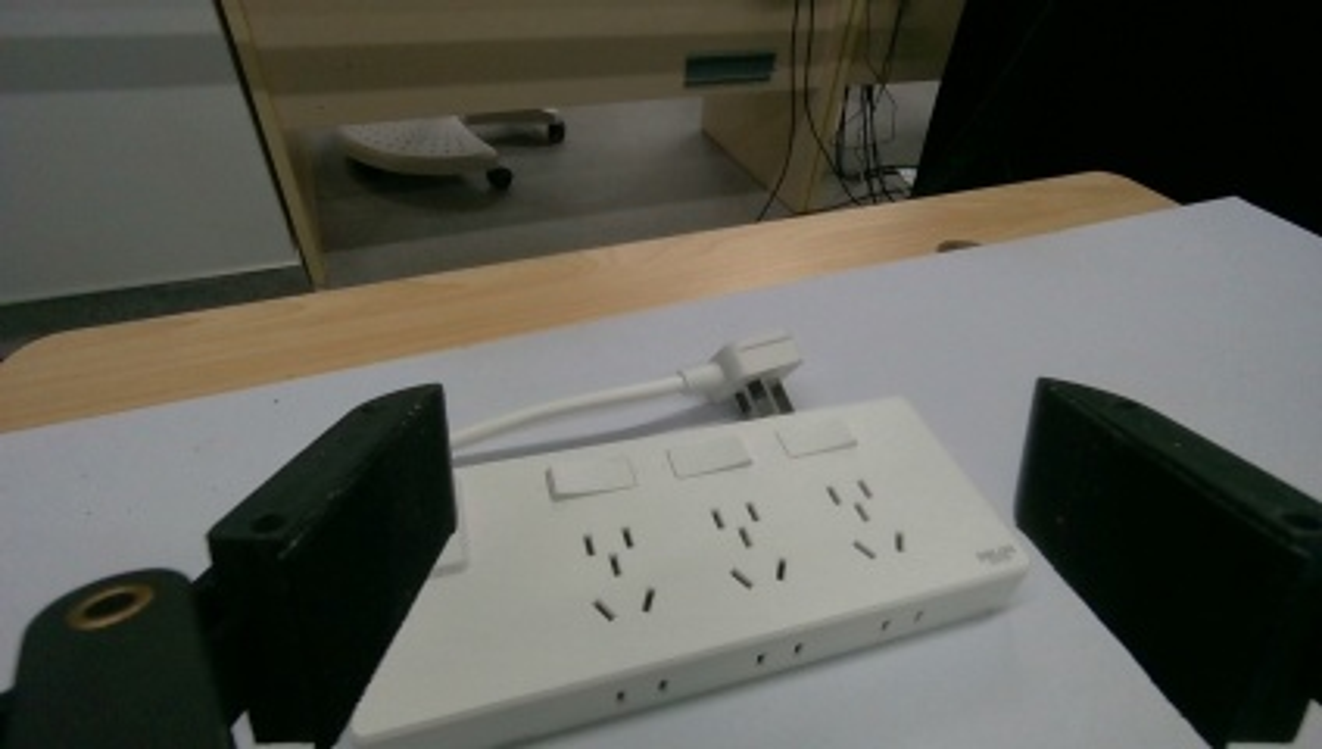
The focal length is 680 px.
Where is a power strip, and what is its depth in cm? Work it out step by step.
Location: (678, 563)
Endpoints: (652, 437), (698, 692)
Apparent size = sqrt((698 - 652)^2 + (692 - 437)^2) = 259 px
Actual size: about 8.8 cm
Depth = focal length * actual size / apparent size = 680 * 8.8 / 259 = 23.1 cm
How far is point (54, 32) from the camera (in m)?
1.016
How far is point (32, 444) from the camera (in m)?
0.259
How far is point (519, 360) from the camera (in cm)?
32.0
